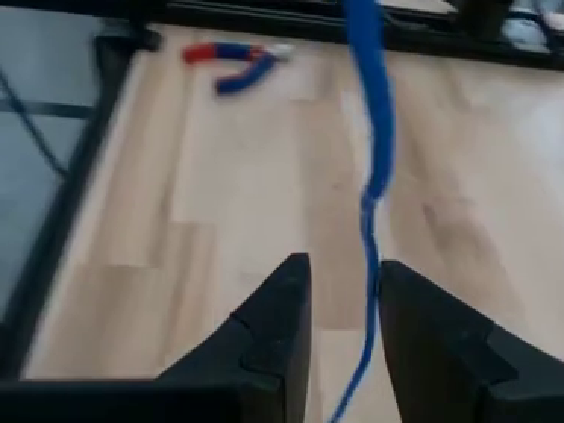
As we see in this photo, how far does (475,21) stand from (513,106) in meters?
0.111

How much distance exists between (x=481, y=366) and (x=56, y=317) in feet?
0.788

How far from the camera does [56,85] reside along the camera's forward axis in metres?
1.679

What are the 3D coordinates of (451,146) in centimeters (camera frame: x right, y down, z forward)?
(14.4, -5.6, 40.9)

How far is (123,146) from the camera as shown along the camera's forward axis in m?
0.355

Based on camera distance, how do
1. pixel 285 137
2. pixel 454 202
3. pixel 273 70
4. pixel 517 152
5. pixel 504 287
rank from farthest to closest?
pixel 273 70 → pixel 517 152 → pixel 285 137 → pixel 454 202 → pixel 504 287

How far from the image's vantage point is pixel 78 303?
0.857 feet

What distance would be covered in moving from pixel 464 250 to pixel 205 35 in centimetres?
32.7

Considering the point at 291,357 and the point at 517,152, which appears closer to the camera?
the point at 291,357

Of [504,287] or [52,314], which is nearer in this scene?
[52,314]

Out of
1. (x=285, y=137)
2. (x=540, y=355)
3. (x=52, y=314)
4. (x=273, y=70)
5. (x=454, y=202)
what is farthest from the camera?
(x=273, y=70)

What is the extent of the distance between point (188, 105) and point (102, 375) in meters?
0.231

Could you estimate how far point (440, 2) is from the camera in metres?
0.618

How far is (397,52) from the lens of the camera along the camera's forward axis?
519 mm

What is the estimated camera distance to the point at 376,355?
26.2 cm

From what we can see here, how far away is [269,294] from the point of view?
0.276 feet

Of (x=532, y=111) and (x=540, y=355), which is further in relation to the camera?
(x=532, y=111)

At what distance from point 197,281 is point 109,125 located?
6.26 inches

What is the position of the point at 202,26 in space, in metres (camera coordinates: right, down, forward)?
(-0.081, -0.188, 0.495)

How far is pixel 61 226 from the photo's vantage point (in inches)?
11.68

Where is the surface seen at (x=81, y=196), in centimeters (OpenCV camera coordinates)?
(-12.7, -1.0, 31.5)

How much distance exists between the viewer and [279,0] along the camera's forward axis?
528 mm

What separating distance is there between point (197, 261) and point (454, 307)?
0.225 meters
